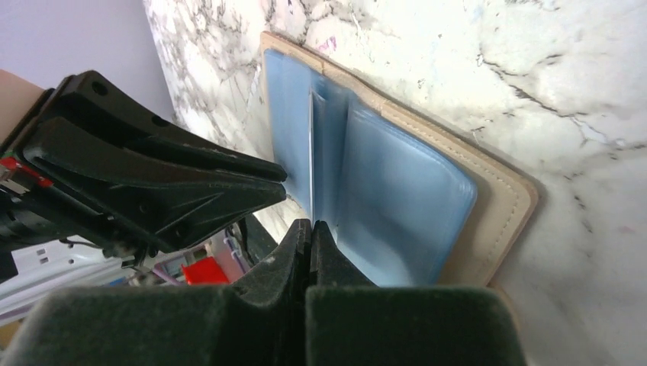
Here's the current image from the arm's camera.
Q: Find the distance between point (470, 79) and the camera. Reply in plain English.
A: Point (470, 79) is at a depth of 93mm.
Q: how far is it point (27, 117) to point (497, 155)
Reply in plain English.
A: Point (27, 117) and point (497, 155) sit about 206mm from each other.
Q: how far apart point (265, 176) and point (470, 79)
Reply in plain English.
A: Going straight from point (265, 176) to point (470, 79) covers 143mm.
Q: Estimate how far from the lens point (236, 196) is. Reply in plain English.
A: Along the camera's viewing axis, point (236, 196) is 193mm out.
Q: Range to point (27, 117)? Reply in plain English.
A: The range from the camera to point (27, 117) is 159mm.
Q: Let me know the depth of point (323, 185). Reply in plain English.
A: Measured from the camera, point (323, 185) is 164mm away.
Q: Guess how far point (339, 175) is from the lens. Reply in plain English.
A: Point (339, 175) is at a depth of 160mm.
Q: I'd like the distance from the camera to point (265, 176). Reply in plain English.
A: Along the camera's viewing axis, point (265, 176) is 210mm out.
